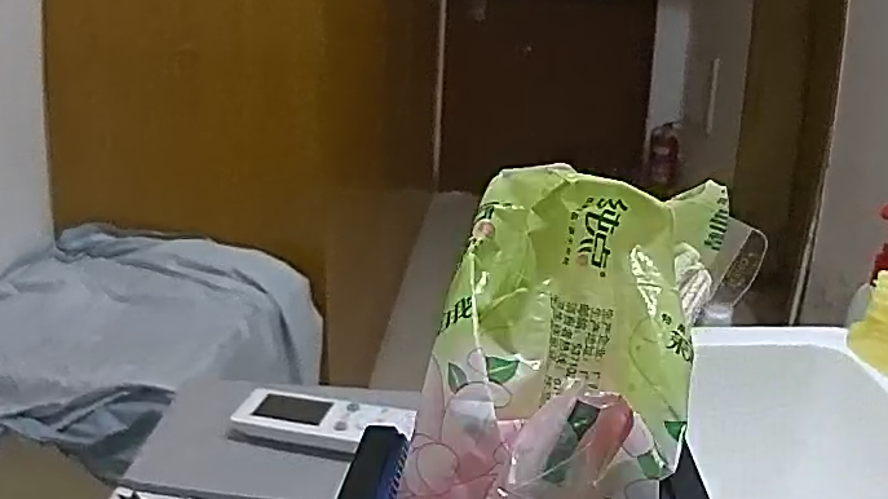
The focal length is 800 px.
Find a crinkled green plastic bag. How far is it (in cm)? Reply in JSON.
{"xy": [560, 370], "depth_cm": 11.2}
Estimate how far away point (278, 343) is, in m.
1.343
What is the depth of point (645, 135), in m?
4.017
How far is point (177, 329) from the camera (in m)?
1.172
